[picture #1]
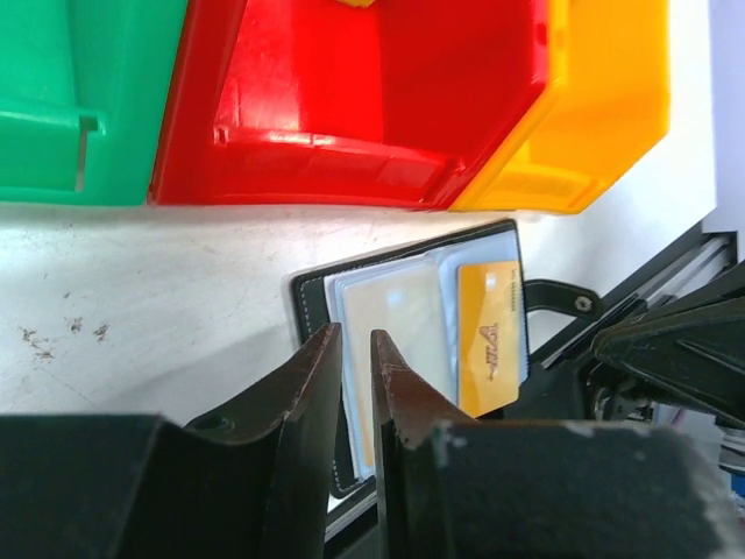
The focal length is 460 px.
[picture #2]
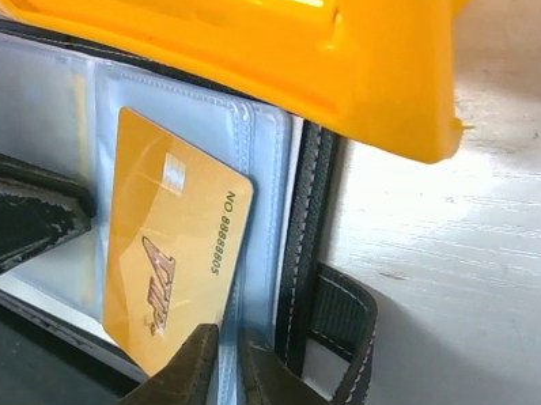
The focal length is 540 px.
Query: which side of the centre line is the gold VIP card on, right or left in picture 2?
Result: Left.
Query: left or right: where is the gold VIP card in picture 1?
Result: Right.
